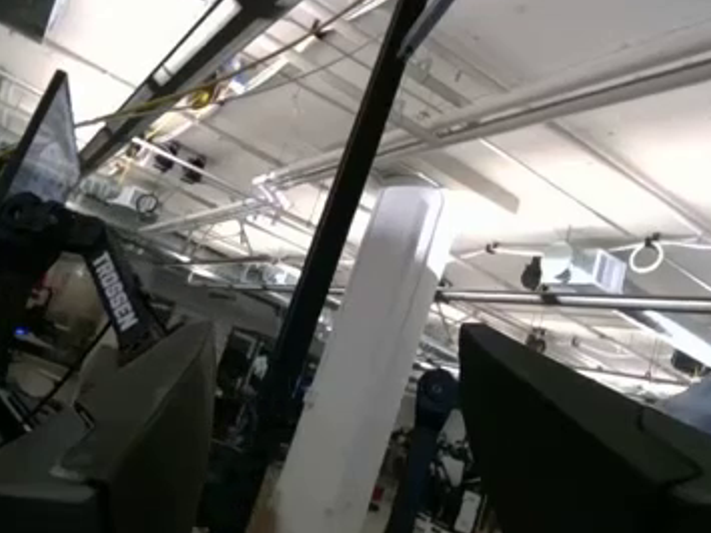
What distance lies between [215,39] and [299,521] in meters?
1.79

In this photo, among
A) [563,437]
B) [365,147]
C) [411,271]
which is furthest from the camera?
[411,271]

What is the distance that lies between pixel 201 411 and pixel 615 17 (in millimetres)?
2127

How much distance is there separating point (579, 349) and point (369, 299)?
1.55 meters

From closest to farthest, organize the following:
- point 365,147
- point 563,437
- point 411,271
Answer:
point 563,437, point 365,147, point 411,271

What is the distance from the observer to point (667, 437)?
7.2 centimetres

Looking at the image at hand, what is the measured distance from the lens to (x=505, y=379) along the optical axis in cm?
8.9

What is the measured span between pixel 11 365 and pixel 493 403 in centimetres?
71.3

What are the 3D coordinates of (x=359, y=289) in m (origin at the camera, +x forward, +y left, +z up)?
(2.683, -0.008, -0.091)

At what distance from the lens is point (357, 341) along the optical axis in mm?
2619

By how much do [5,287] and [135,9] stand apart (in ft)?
6.83

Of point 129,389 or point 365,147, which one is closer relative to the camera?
point 129,389

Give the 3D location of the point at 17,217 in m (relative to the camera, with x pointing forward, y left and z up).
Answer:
(0.669, 0.371, 0.053)

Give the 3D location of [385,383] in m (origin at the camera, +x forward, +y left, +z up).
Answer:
(2.574, -0.107, -0.451)

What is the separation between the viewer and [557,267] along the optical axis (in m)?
2.99

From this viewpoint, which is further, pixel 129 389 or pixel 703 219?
pixel 703 219

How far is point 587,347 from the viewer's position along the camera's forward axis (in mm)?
3642

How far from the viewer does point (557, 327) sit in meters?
3.61

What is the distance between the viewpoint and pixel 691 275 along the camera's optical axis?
298.8 centimetres

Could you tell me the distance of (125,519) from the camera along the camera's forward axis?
5.9 cm

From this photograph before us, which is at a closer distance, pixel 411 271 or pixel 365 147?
pixel 365 147

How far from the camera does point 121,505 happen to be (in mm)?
59

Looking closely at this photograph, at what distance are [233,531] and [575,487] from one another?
634 mm
